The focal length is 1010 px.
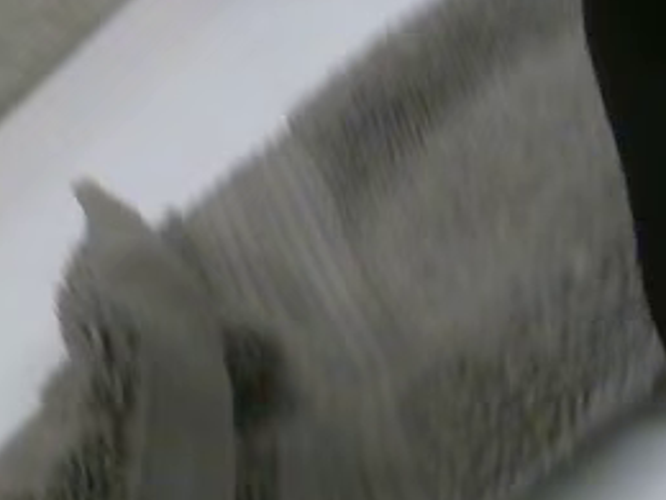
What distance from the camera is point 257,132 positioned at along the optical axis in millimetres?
383

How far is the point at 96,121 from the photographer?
51.4 cm

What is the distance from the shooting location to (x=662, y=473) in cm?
18.0

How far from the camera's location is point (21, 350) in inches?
13.51

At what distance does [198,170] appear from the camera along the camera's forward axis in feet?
1.260

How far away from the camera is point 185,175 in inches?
15.19

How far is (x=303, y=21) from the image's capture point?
456 mm

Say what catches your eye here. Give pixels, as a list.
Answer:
- towel [388, 408]

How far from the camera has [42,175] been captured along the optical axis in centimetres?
49.3
